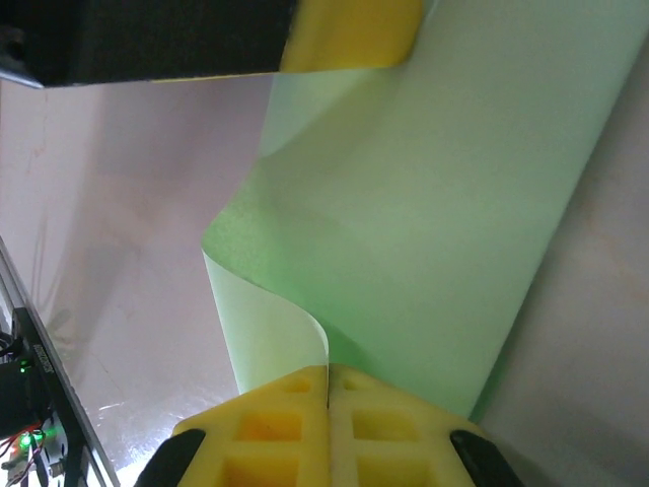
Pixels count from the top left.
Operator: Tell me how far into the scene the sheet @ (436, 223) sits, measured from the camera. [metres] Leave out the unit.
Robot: 0.094
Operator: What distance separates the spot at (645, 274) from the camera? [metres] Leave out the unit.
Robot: 0.068
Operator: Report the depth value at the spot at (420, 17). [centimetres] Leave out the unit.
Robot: 9.3
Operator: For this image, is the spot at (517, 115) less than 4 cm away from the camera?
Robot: No
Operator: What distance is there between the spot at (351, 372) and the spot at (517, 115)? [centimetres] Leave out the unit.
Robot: 6.4
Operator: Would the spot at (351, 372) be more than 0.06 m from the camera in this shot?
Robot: Yes
